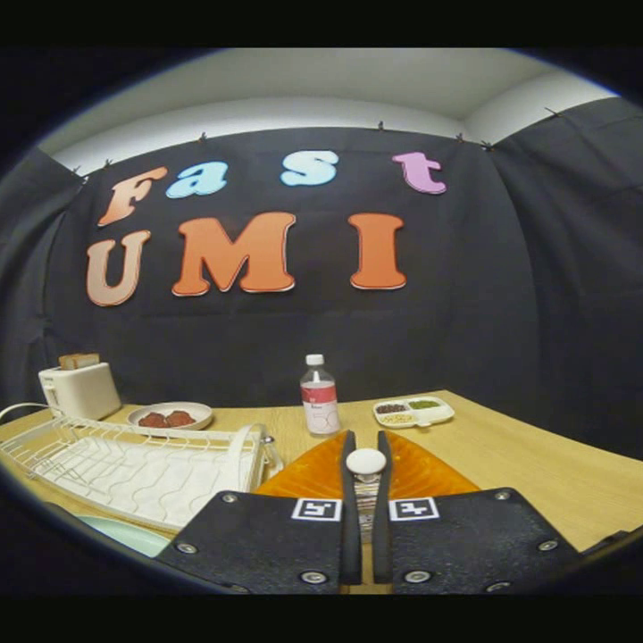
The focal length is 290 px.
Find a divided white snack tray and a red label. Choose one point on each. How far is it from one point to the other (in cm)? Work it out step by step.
Divided white snack tray: at (407, 418), depth ≈ 53.9 cm
Red label: at (316, 396), depth ≈ 48.1 cm
Difference across the image ≈ 18.0 cm
Depth difference = 53.9 - 48.1 = 5.8 cm
Total distance = √(difference across the image² + depth difference²) = √(18.0² + 5.8²) = 18.9 cm
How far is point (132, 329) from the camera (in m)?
0.657
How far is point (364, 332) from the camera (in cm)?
78.0
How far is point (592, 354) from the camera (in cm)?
64.5
